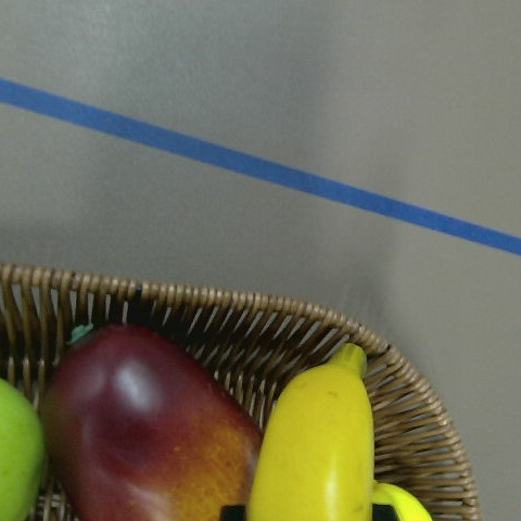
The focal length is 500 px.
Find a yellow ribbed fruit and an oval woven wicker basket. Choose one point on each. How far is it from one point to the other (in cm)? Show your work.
Yellow ribbed fruit: at (314, 472), depth: about 13.5 cm
Oval woven wicker basket: at (3, 319), depth: about 20.0 cm
Gap in the image plane: about 12.2 cm
Depth gap = 20.0 - 13.5 = 6.5 cm
Straight-line distance = sqrt(gap in the image plane^2 + depth gap^2) = sqrt(12.2^2 + 6.5^2) = 13.8 cm
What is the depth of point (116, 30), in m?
0.241
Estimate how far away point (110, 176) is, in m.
0.235
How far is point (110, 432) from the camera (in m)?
0.172
